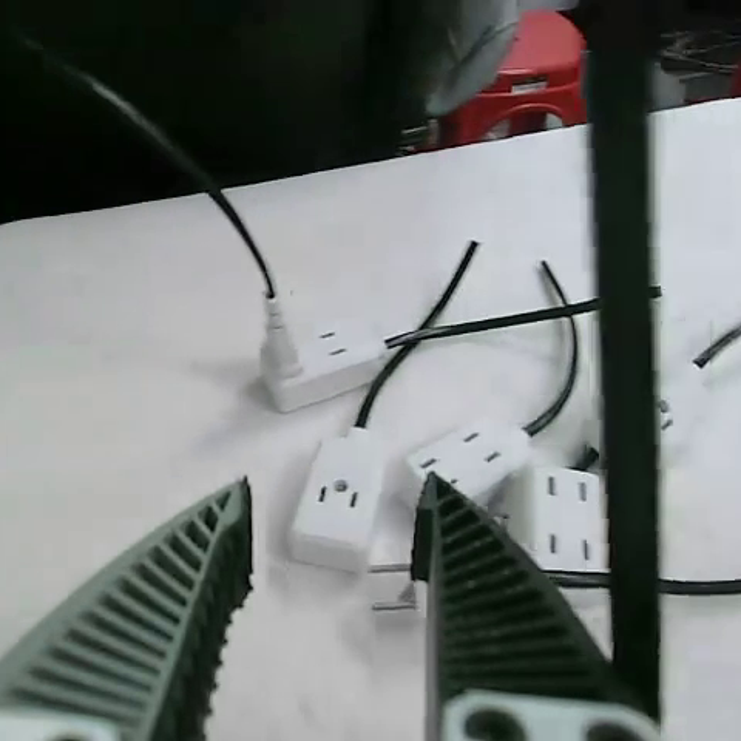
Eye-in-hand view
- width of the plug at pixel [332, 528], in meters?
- 0.027 meters.
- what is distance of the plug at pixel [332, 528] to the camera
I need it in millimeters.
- 238 millimeters.
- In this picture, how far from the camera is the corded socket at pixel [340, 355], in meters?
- 0.282 meters.
